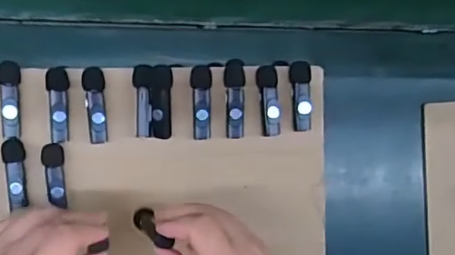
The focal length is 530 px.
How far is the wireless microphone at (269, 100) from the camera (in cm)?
49.2
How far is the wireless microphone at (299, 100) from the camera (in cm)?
49.7
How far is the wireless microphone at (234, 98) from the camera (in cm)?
49.0
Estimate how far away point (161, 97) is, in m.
0.47
